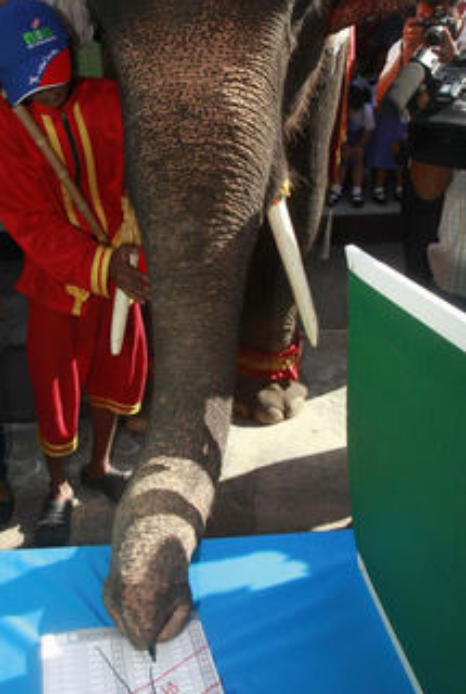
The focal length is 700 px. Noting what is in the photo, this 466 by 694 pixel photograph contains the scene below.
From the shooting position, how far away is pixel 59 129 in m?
1.85

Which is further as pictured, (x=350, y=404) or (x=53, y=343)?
(x=53, y=343)

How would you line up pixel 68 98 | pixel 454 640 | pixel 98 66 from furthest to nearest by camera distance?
pixel 98 66
pixel 68 98
pixel 454 640

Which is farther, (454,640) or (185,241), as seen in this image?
(185,241)

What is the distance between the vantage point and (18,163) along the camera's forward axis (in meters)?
1.87

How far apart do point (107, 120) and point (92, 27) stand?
269 millimetres

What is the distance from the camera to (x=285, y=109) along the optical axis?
200 cm

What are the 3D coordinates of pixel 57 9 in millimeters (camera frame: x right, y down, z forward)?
(-475, -915, 1777)

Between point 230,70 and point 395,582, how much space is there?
1.09 meters

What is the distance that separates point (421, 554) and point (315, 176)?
1.61 metres

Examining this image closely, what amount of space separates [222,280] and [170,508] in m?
0.50

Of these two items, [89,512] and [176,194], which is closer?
[176,194]

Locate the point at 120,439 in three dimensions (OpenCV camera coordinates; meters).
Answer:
(-0.45, 0.35, 2.81)

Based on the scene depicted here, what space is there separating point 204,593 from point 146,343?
1.20m

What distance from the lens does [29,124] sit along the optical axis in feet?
5.86

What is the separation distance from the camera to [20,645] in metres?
1.36

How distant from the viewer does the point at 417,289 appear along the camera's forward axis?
3.54 ft

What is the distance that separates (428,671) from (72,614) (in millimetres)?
658

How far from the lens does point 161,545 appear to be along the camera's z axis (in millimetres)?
1158

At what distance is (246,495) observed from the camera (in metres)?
2.49

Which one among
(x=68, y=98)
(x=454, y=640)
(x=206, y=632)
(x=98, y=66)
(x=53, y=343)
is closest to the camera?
(x=454, y=640)

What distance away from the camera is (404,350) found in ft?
3.82

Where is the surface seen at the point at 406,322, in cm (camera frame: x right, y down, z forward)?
(27, -4, 112)
